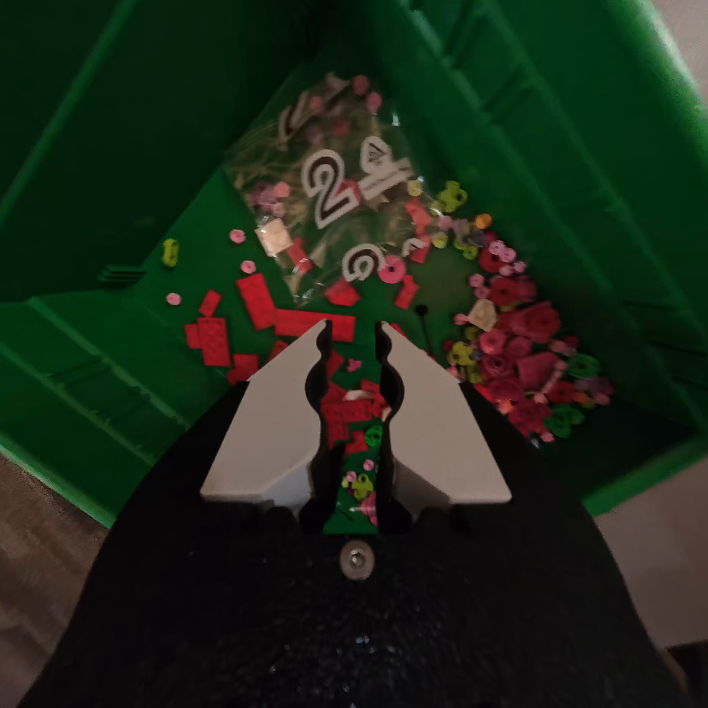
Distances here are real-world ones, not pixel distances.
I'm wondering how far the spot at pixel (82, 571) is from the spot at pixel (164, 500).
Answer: around 80.6 in
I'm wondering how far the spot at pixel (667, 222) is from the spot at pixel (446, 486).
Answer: around 3.9 in
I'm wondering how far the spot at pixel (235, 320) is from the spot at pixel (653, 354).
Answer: around 8.6 in
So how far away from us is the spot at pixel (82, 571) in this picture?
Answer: around 54.4 in
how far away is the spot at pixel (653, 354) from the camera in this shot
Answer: around 5.3 in
